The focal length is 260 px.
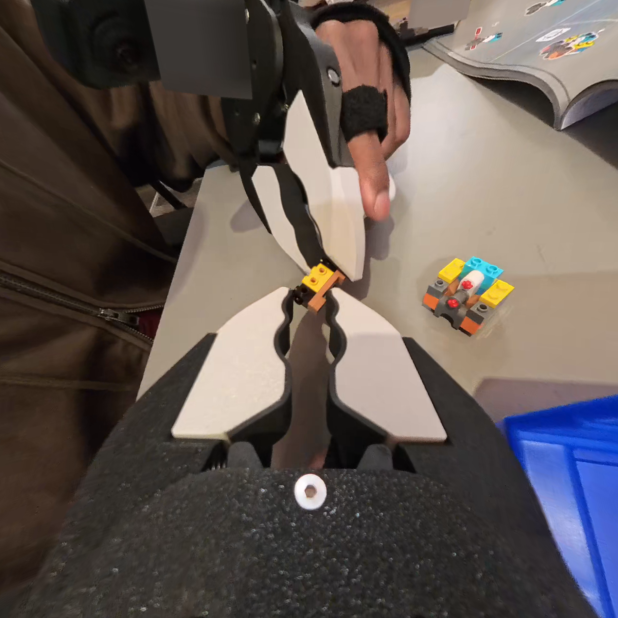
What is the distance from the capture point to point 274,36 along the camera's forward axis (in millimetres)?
119

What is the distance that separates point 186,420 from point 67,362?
212 millimetres

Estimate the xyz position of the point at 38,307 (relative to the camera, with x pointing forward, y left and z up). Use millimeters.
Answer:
(198, 202, 1)

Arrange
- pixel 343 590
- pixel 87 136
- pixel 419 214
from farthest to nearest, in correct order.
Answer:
pixel 87 136
pixel 419 214
pixel 343 590

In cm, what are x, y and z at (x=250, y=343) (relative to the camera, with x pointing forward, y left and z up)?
(9.1, 2.0, -1.2)

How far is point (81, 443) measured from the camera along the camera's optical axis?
0.201 m

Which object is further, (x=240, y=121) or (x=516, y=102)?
(x=516, y=102)

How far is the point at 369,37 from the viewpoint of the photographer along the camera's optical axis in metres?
0.140

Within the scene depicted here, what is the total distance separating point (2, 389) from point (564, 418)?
0.941 ft

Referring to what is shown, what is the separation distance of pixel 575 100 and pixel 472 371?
0.179m

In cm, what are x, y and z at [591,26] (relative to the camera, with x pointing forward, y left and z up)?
(17.9, -19.5, 19.5)

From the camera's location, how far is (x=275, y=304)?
4.40 inches

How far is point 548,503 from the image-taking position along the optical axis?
76 millimetres

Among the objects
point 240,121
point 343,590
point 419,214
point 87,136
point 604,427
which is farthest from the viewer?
point 87,136

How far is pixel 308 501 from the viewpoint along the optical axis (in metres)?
0.054

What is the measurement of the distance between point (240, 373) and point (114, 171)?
315 mm

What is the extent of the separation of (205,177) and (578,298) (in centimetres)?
35.9

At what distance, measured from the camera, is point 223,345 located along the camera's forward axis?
9.0cm

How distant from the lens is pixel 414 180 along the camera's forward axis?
20.7cm

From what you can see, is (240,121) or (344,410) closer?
(344,410)

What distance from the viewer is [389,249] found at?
0.189 meters

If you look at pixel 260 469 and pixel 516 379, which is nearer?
pixel 260 469

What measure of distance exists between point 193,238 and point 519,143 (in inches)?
11.46
